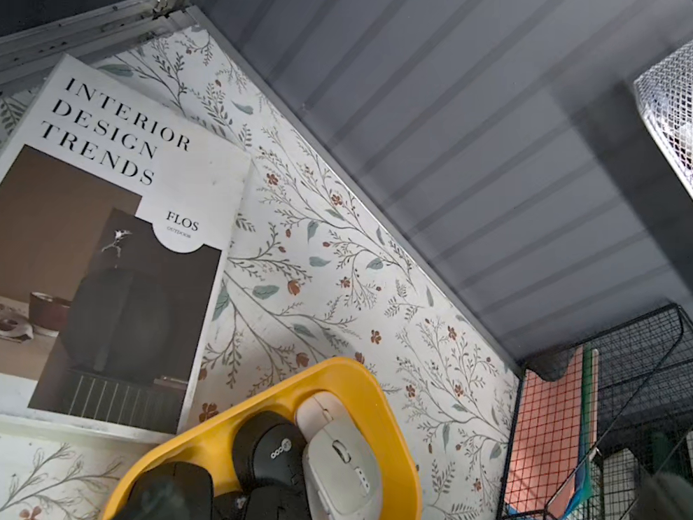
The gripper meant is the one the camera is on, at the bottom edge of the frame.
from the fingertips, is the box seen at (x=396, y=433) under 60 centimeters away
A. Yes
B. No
A. Yes
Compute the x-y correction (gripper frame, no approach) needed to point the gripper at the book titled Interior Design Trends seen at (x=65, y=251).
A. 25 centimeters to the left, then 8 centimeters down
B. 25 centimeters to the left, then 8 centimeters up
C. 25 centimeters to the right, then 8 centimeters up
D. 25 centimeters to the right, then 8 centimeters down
A. 25 centimeters to the left, then 8 centimeters down
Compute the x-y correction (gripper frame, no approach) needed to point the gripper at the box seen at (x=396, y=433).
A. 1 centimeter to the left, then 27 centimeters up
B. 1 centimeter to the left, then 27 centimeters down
B. 1 centimeter to the left, then 27 centimeters down
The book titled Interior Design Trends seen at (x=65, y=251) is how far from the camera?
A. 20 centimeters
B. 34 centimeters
B. 34 centimeters
